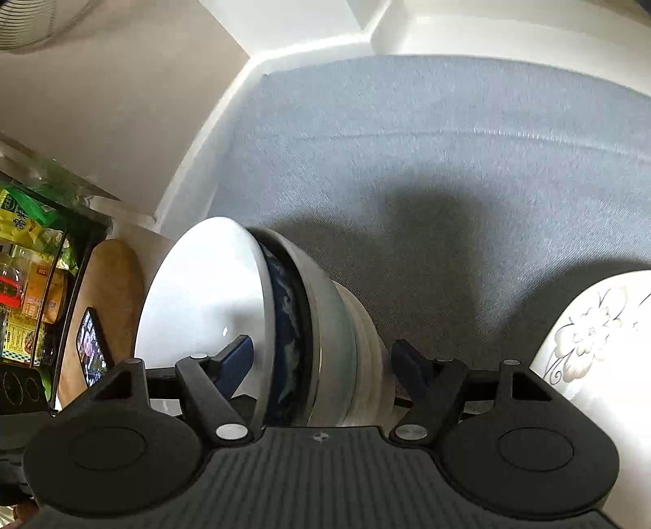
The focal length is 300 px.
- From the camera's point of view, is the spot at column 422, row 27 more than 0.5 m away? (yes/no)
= No.
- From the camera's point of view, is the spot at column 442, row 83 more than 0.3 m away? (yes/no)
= No.
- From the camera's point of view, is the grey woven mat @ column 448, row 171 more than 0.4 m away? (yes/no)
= No.
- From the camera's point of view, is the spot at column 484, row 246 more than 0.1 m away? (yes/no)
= Yes.
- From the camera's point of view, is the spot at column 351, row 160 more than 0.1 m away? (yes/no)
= Yes.
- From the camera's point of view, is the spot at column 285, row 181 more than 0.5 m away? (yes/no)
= No.
